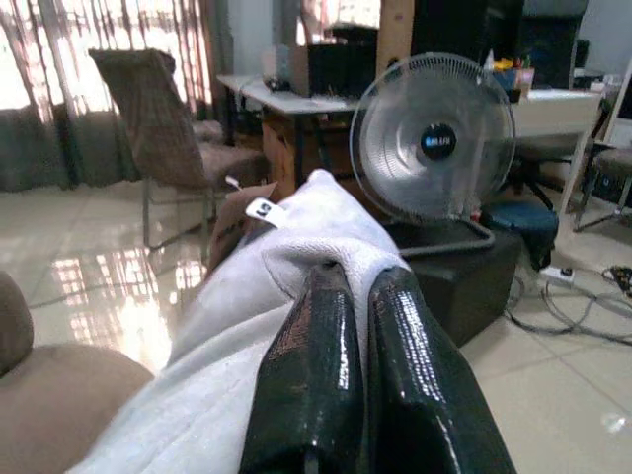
Query: how far the point at (454, 158) from the spot located at (248, 316)
Use inches. Leave out the unit.
Result: 42.7
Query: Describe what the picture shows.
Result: A black gripper holds a white cloth with a small tag in a tiled room with a fan, chairs, desks, curtains and cables on the floor.
Query: I need to know which is nearer the camera, the spot located at (248, 316) or the point at (390, 196).
Result: spot located at (248, 316)
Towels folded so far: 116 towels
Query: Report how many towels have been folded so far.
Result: 116 towels
Query: Depth estimate for the point at (178, 434), please. Use inches. Leave out the unit.
Result: 3.5
Query: Camera distance of the point at (309, 244)? Use inches. Leave out the unit.
Result: 4.3
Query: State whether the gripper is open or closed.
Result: The gripper is closed on a piece of white fabric.
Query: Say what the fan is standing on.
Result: The fan is standing on a dark, box-shaped piece of furniture.
